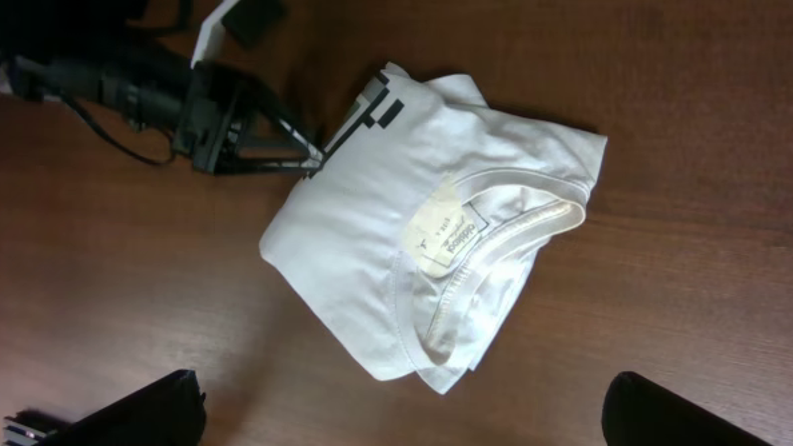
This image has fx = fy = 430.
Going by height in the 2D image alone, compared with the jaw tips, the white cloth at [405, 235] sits higher.
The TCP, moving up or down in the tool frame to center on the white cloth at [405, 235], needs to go 0.076 meters down.
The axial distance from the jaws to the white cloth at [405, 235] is 0.248 meters.
